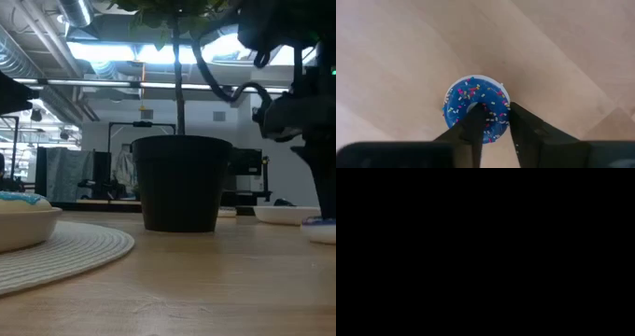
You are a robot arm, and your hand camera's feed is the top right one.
So how far away from us is pixel <389, 146> in this picture in m?

Depth: 0.034 m.

Compute the norm of the vector from the tiny blue sprinkled donut located at <463, 99> to pixel <519, 48>. Report lengths in m.

Straight line: 0.055 m.

In the actual world, pixel <464, 40> is how far from pixel <619, 68> in m?

The distance is about 0.118 m.

Which is closer to the camera if you compare pixel <581, 90> and the tiny blue sprinkled donut located at <463, 99>?

It's the tiny blue sprinkled donut located at <463, 99>.

How far from the camera would you say pixel <619, 68> is in m?

It's about 0.112 m away.

